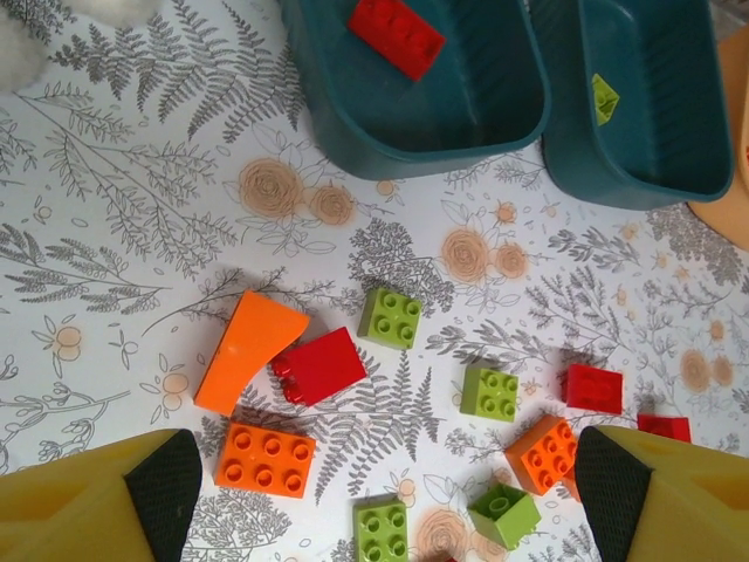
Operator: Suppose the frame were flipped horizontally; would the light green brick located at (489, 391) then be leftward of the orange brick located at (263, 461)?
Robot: yes
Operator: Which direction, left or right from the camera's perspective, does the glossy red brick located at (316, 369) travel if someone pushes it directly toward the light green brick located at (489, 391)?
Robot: right
